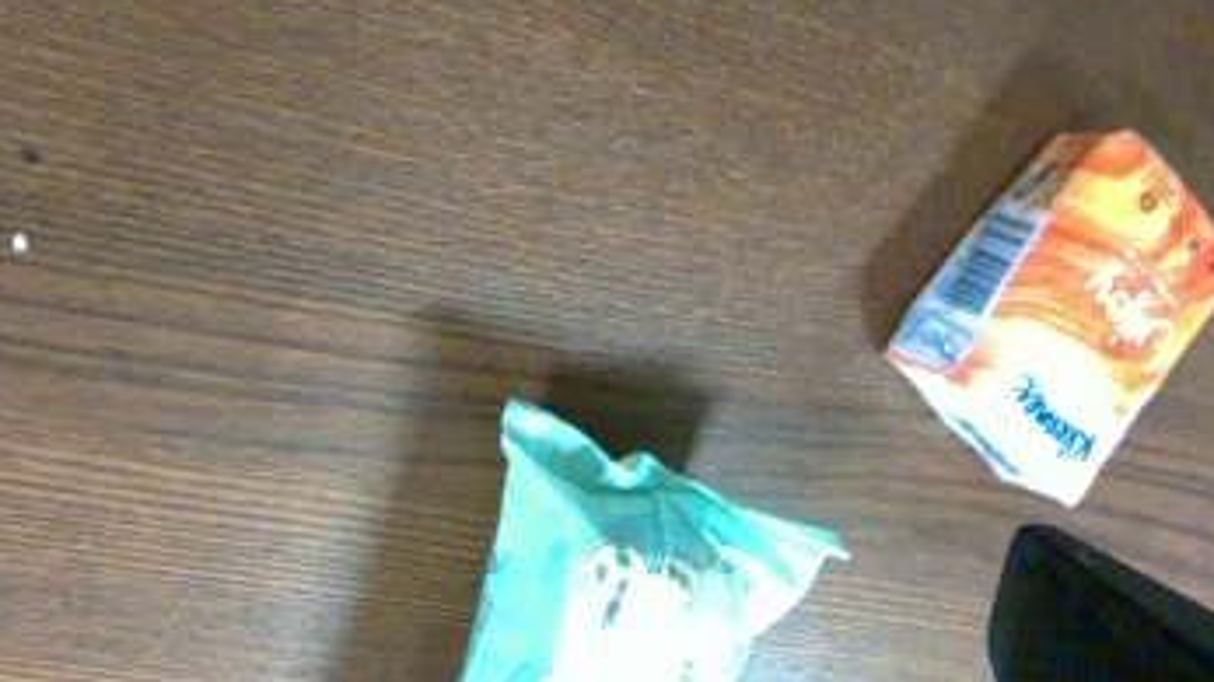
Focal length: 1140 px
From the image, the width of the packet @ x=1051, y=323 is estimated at 8 cm.
